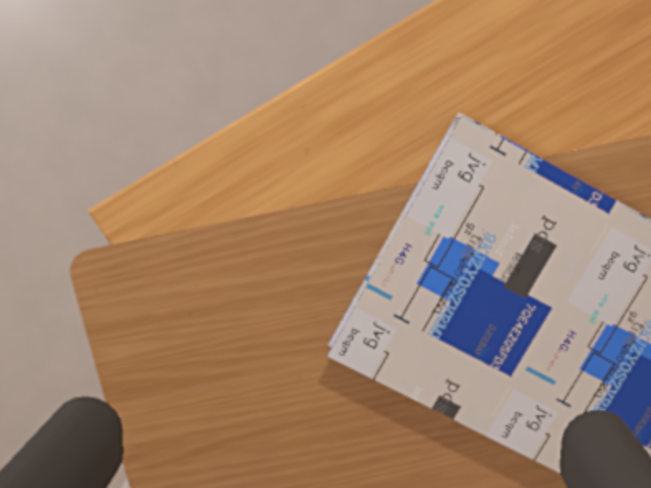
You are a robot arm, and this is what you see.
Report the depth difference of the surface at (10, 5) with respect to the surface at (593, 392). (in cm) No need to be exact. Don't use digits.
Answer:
Eighty-two centimetres
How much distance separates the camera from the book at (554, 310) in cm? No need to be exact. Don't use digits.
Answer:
Thirty-nine centimetres
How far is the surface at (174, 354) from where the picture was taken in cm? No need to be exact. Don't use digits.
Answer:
Forty-two centimetres
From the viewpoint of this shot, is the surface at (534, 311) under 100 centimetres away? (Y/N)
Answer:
Y
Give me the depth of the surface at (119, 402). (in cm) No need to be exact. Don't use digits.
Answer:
Forty-three centimetres
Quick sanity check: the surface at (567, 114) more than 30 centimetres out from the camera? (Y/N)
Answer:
Y
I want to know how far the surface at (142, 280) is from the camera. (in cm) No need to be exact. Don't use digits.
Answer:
Forty-one centimetres
